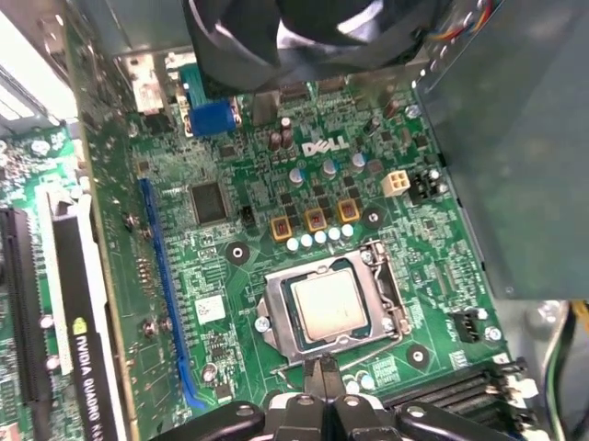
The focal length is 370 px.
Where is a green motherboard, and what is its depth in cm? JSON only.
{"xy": [230, 190], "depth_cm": 19.5}
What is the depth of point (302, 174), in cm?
19.3
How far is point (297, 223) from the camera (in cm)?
19.3
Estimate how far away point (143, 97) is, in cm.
17.3
